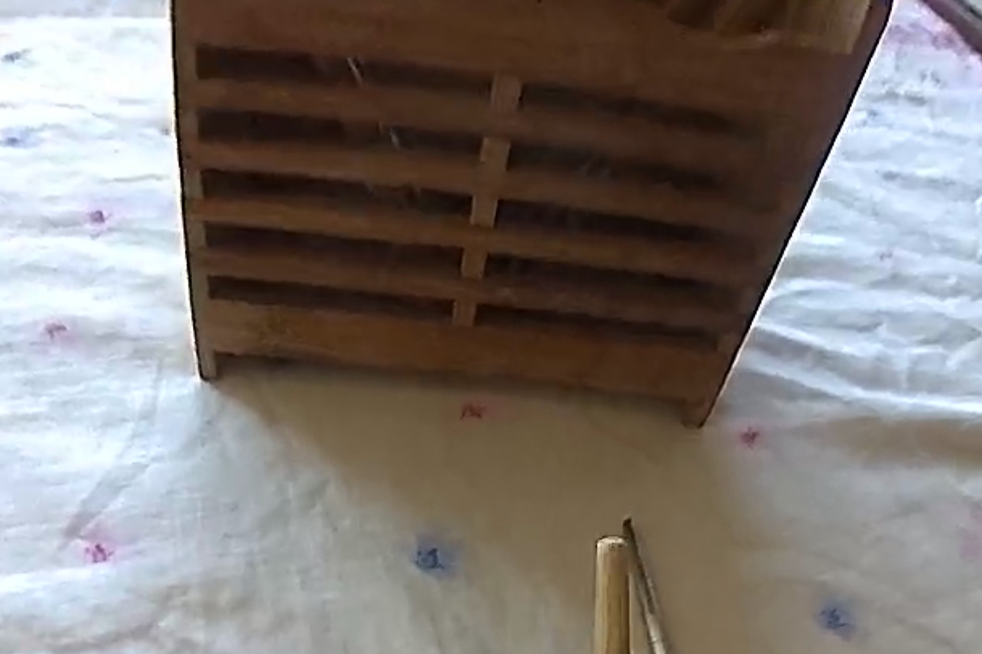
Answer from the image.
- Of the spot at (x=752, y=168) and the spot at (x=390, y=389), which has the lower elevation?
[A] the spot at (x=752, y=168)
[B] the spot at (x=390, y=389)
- B
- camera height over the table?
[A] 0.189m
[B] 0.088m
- A
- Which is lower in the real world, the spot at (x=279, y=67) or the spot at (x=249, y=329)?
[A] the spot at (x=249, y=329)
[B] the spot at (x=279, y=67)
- A
